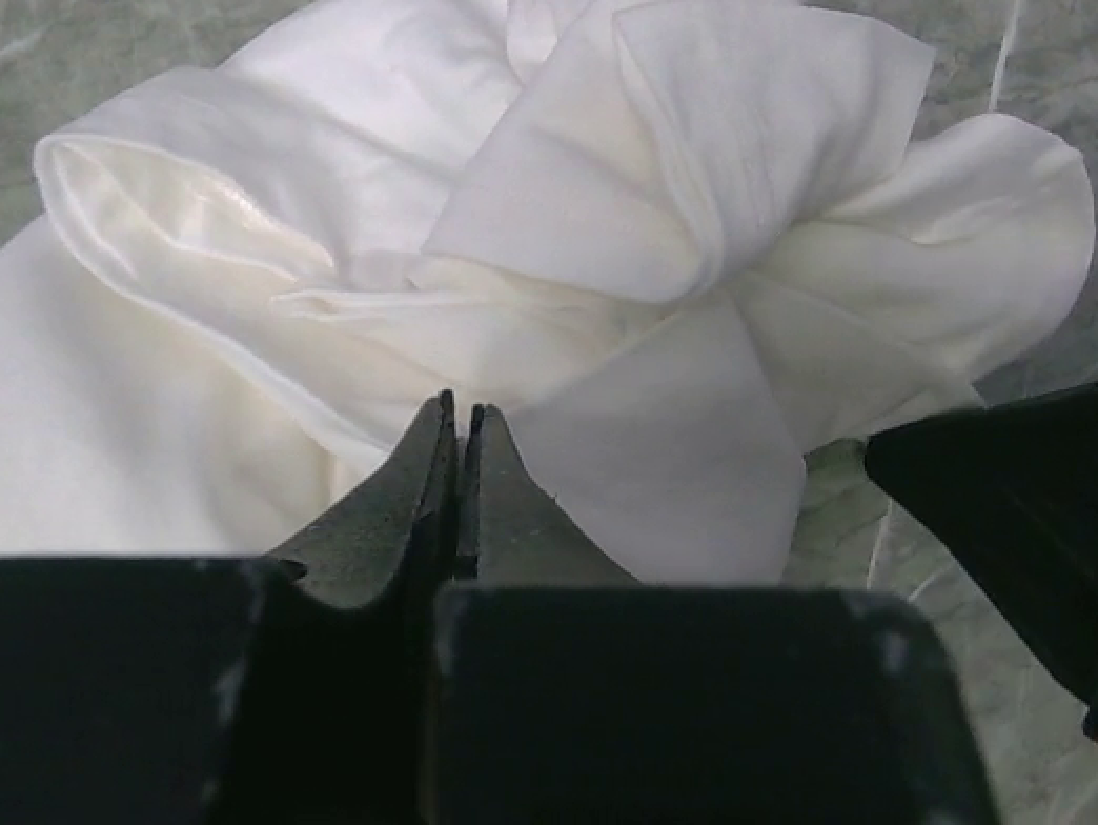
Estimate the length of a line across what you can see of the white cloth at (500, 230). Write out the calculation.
Real span ≈ 24.2 cm
Edges: (47, 217), (1090, 249)
Apparent span = √((1090 − 47)² + (249 − 217)²) = 1043 px
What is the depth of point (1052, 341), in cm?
24.4
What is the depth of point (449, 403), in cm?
14.4
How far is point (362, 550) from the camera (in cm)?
8.2
